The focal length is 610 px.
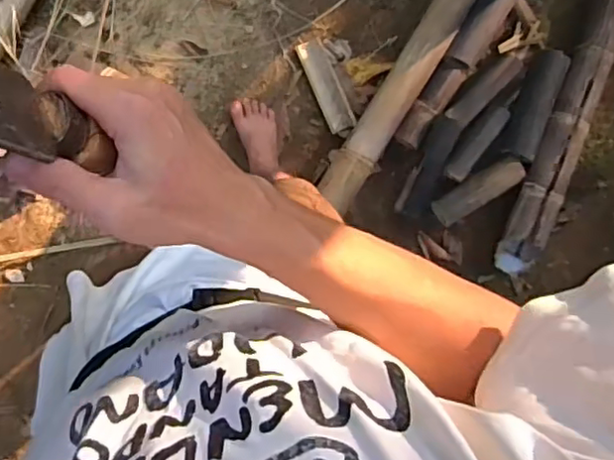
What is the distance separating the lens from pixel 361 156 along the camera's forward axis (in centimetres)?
145.8

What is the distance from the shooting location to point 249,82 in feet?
4.828

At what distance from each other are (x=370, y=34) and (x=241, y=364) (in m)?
1.321

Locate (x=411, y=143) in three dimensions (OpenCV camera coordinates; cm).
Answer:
(25.3, -22.2, 151.2)

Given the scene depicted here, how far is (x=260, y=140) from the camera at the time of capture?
4.779 feet

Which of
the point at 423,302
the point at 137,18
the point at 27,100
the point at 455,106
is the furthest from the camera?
the point at 455,106

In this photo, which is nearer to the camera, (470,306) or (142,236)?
(142,236)

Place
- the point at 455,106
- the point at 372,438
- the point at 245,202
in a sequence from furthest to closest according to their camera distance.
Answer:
the point at 455,106 → the point at 245,202 → the point at 372,438

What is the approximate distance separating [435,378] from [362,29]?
1267 mm

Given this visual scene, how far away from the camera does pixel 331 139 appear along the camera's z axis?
59.48 inches

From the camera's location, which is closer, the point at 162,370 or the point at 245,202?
the point at 245,202

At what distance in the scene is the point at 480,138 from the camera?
1537mm

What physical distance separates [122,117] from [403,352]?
0.220m

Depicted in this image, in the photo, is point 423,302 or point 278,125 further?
point 278,125

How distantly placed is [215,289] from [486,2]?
1.263 metres

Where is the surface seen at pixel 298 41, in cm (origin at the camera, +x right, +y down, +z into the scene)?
(-2.3, -47.8, 147.1)

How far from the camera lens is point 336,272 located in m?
0.376

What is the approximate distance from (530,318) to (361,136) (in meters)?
1.150

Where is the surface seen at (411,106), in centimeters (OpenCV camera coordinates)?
(25.1, -30.8, 147.8)

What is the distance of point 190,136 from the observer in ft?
1.102

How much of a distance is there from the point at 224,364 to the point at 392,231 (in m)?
1.215

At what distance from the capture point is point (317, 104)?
149.8 cm

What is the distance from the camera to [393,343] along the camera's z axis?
15.55 inches
